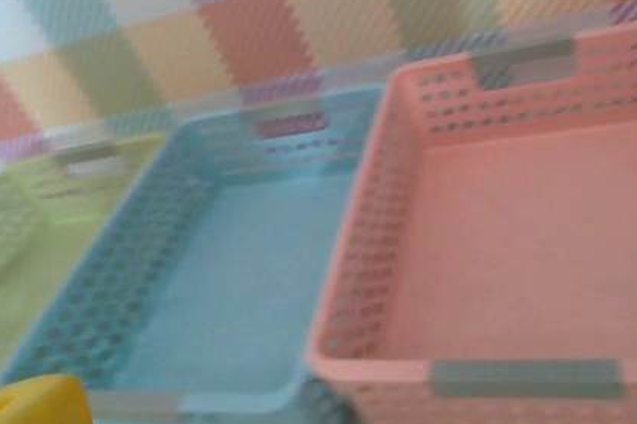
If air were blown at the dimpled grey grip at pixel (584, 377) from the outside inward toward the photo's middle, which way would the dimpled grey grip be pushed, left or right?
left
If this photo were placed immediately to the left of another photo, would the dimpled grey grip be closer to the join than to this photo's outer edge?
yes
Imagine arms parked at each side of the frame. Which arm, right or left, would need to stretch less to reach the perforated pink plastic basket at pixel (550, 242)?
right
